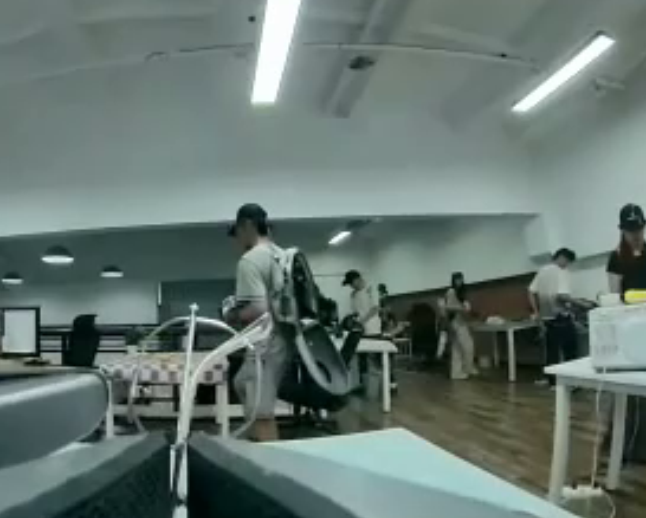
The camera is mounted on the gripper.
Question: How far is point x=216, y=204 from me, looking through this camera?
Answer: It's roughly 3.50 metres from the lens.

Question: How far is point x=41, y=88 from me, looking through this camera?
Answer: It's roughly 2.61 metres from the lens.

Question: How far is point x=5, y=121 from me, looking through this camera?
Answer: It's roughly 2.82 metres from the lens.

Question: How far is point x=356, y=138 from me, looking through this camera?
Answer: It's roughly 4.07 metres from the lens.

